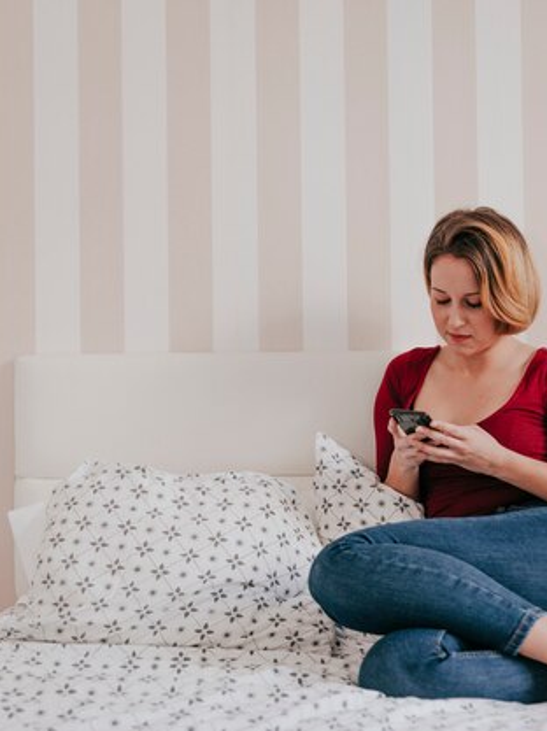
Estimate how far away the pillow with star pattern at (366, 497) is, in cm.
193.5
